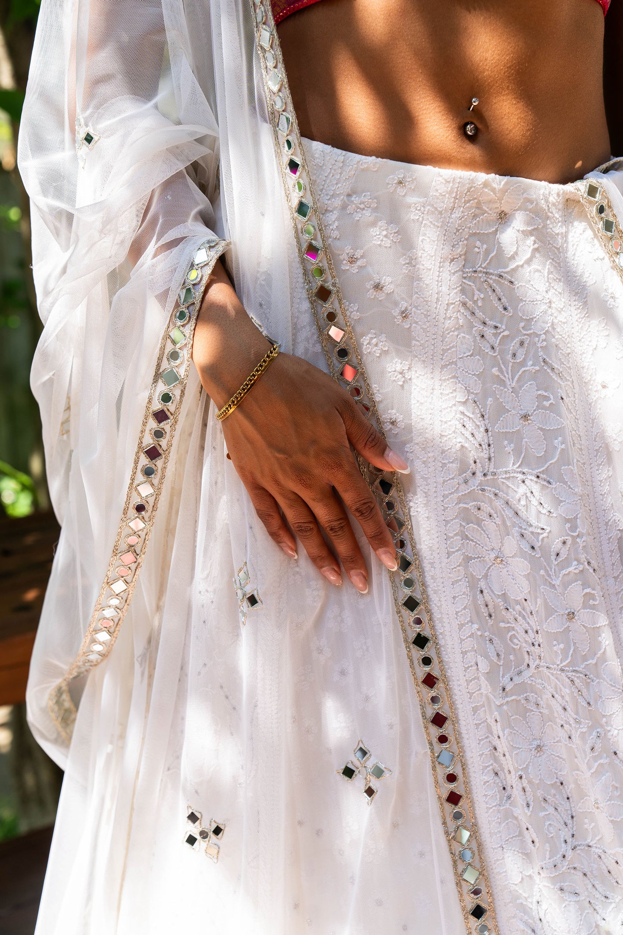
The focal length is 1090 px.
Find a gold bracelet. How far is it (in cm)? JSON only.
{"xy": [248, 382], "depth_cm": 75.8}
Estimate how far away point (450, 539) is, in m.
0.767
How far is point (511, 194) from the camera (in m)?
0.792
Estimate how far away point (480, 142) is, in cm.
80.7
